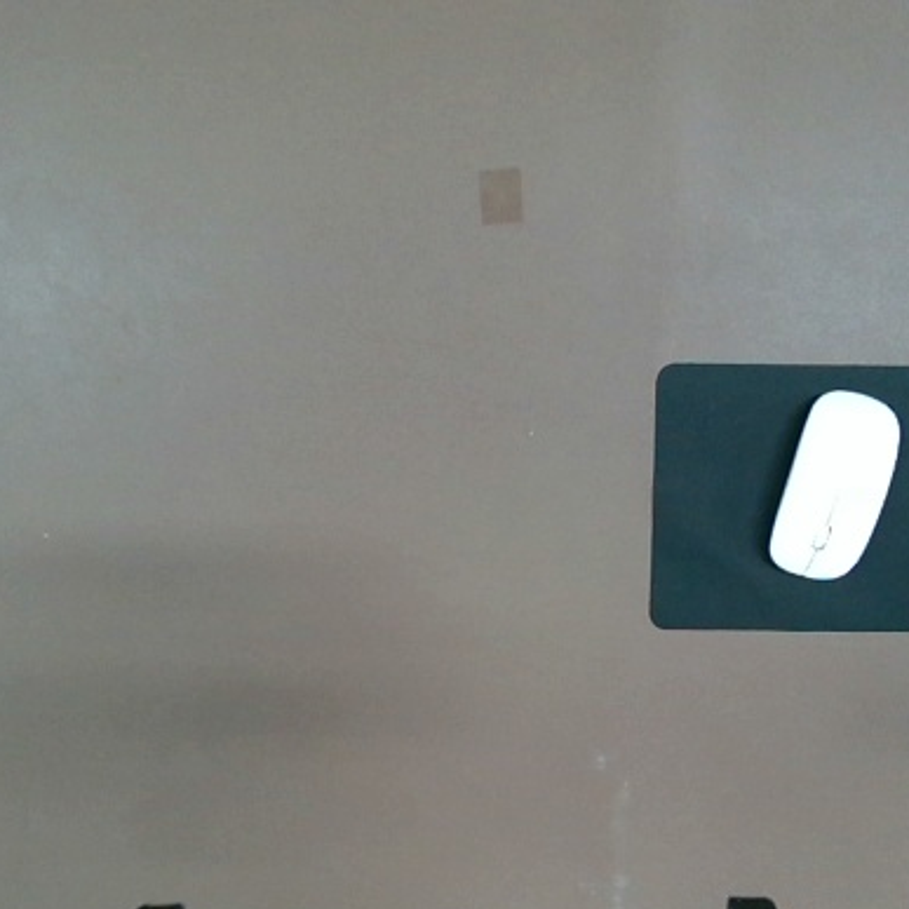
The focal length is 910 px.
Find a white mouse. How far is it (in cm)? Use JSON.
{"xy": [849, 445], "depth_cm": 52.8}
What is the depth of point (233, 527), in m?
0.563
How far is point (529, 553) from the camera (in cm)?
56.4
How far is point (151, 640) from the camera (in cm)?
57.7
